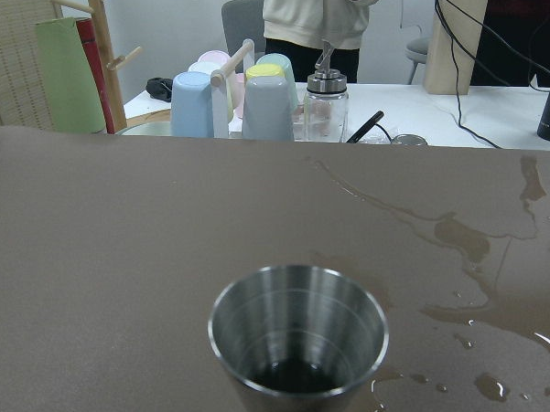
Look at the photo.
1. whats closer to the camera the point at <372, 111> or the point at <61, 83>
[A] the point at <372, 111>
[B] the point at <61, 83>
B
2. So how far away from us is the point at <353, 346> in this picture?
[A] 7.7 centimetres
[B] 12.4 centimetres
B
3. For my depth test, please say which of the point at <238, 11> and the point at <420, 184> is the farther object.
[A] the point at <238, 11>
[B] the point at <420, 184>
A
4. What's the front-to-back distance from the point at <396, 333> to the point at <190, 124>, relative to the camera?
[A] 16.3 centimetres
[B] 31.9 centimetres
B
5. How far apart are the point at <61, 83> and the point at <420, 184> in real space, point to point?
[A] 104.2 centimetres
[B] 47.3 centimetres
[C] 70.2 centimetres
B
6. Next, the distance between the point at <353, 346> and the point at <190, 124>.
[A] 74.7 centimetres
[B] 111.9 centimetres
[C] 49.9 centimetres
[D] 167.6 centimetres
C
